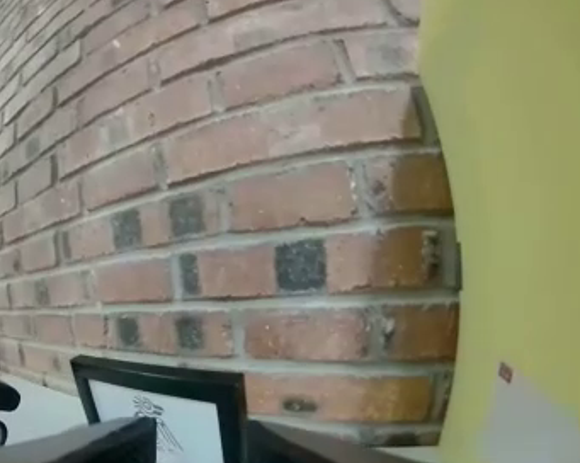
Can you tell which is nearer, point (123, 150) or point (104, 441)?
point (104, 441)

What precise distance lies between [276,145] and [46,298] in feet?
1.216

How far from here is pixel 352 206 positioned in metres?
0.220

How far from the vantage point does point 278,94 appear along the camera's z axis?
0.770ft

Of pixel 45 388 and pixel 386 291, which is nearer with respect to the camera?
pixel 386 291

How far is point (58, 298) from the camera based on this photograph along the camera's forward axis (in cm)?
24.9

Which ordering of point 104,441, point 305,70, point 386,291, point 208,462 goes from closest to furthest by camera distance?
point 104,441, point 208,462, point 386,291, point 305,70

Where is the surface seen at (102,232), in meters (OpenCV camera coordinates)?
(-0.211, -0.009, 0.246)

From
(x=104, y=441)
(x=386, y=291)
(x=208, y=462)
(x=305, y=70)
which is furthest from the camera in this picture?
(x=305, y=70)

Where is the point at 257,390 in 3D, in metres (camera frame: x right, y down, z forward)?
(-0.023, 0.149, 0.215)

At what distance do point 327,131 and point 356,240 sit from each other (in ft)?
0.303

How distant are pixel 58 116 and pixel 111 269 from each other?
251mm

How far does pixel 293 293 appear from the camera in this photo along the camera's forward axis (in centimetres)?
22.0

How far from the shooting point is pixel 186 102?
244 mm

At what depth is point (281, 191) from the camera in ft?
0.747

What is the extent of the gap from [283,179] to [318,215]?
0.042 m

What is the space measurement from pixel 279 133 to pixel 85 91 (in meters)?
0.272

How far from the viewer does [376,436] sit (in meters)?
0.200

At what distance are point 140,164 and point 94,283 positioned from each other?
6.08 inches

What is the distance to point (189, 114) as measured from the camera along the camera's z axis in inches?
9.57

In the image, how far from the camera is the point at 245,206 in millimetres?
230

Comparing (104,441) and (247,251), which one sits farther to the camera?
(247,251)

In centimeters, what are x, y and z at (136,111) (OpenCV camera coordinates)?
(-15.7, -14.4, 25.1)
